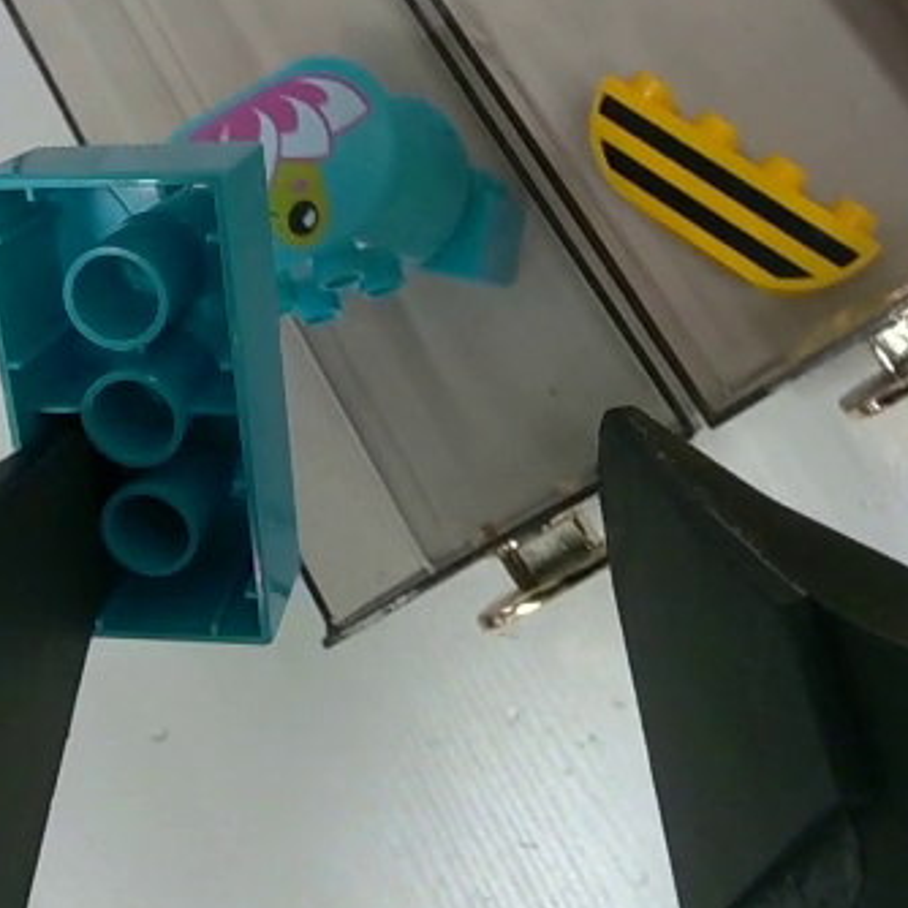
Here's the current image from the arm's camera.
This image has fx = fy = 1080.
Want the cyan brick at (150, 398) closer to the image centre? Push it from which side, right or left? -> left
Between the claim that the striped yellow lego at (735, 194) is further left than the rounded cyan lego at (349, 194) and the claim that the rounded cyan lego at (349, 194) is further left than the striped yellow lego at (735, 194), which is correct, the first claim or the second claim? -> the second claim
To list the striped yellow lego at (735, 194) ahead of the cyan brick at (150, 398) when naming things across the image from one edge to the other, which edge, left or right, do you begin at? -> right
If the gripper traveled in a straight line from the camera to each object, which trip would be longer, the rounded cyan lego at (349, 194) or the cyan brick at (150, 398)? -> the rounded cyan lego
If the picture were flipped upside down, would the cyan brick at (150, 398) be above the rounded cyan lego at (349, 194)? -> yes
